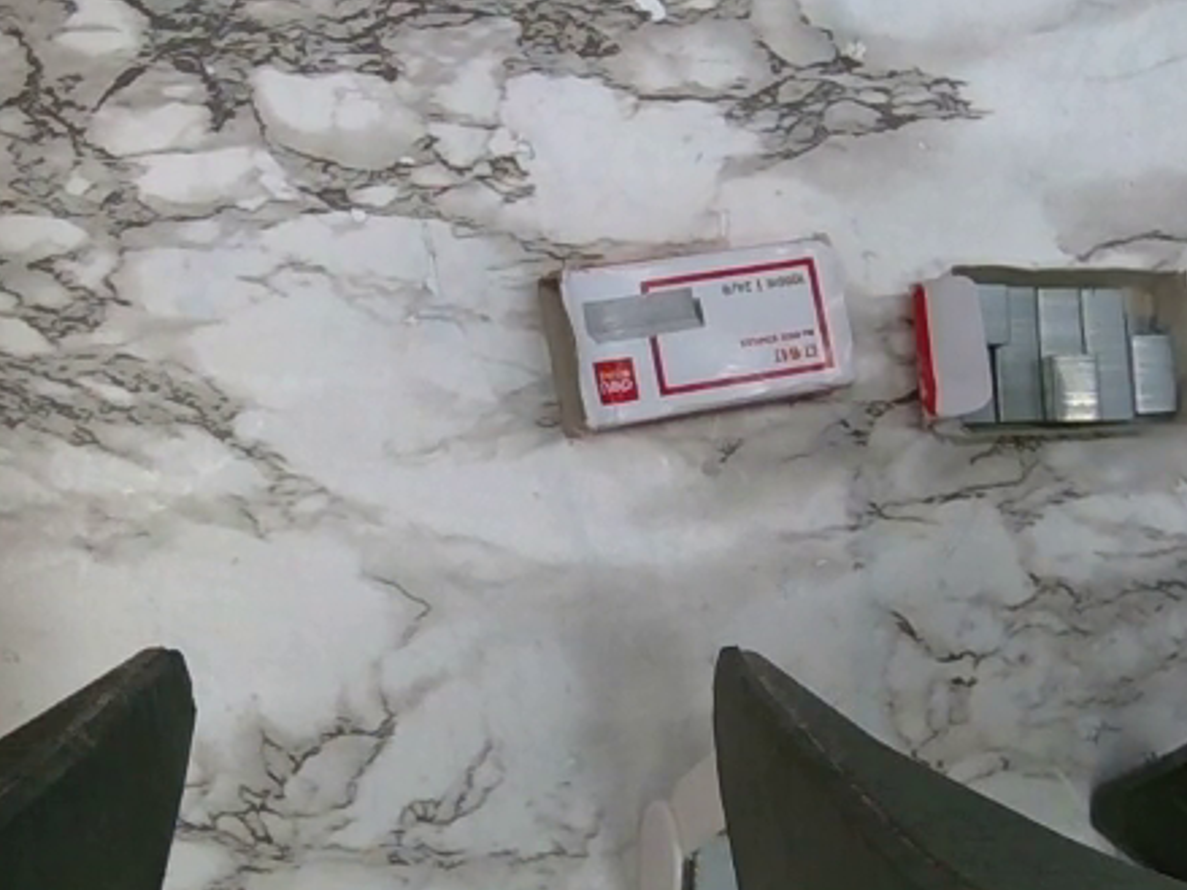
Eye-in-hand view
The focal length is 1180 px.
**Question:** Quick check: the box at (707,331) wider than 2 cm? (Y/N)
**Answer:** Y.

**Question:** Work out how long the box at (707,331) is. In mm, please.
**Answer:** 71 mm end to end.

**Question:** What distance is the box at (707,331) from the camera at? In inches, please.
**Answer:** I'd say 10.7 in.

